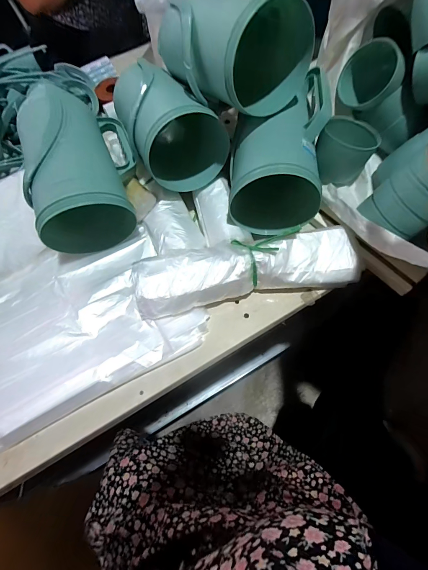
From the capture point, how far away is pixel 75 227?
51.5 centimetres

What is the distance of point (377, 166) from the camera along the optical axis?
0.601 metres

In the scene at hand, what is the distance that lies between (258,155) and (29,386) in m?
0.551

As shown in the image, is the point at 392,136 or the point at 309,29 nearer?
the point at 309,29

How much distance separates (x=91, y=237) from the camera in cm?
54.3

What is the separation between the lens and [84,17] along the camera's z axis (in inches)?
41.61

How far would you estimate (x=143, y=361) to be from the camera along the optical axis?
509mm

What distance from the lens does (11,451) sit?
0.481 metres

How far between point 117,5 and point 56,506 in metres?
1.520

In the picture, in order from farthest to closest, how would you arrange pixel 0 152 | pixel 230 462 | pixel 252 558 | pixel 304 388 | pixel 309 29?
pixel 304 388, pixel 0 152, pixel 230 462, pixel 309 29, pixel 252 558

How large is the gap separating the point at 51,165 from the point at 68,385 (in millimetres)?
371

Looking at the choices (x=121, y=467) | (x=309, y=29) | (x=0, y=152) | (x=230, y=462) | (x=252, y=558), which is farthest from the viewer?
(x=0, y=152)

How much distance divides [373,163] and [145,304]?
1.728 feet

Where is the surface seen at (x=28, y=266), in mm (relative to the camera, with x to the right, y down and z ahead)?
(-367, -37, 594)

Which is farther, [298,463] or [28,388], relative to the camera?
[298,463]

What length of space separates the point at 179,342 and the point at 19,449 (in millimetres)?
304

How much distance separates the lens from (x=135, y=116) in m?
0.555

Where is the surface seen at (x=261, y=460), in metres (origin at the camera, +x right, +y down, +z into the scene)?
(0.097, 0.361, 0.620)

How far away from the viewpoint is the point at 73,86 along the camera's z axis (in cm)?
85.9

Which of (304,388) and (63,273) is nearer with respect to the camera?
(63,273)

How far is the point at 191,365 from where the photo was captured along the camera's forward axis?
0.523 m

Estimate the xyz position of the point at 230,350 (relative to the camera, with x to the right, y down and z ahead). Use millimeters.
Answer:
(29, 118, 543)

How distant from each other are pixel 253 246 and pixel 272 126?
212mm
